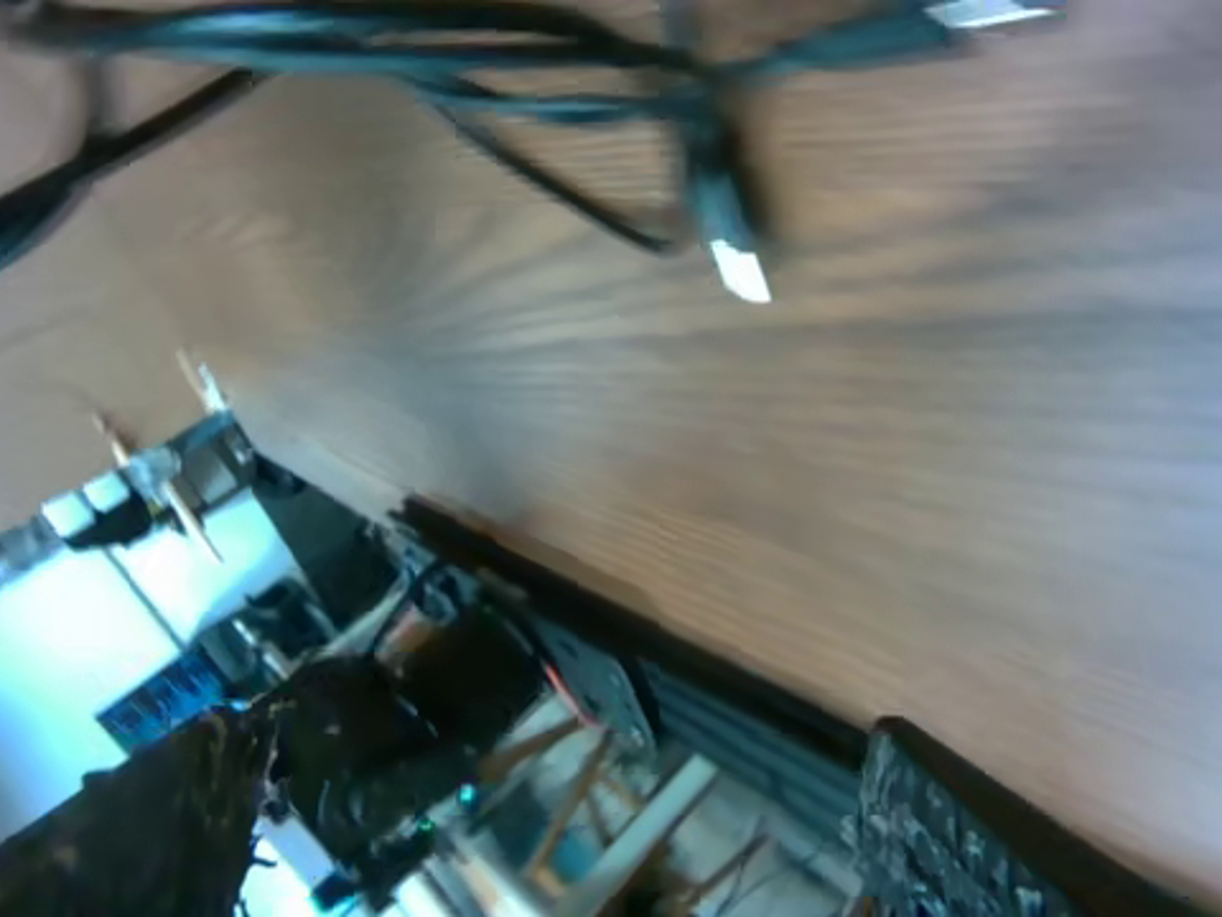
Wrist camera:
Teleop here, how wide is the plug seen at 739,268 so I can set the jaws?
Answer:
1.5 cm
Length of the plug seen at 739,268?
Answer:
4.4 cm
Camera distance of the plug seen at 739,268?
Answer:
21.8 cm
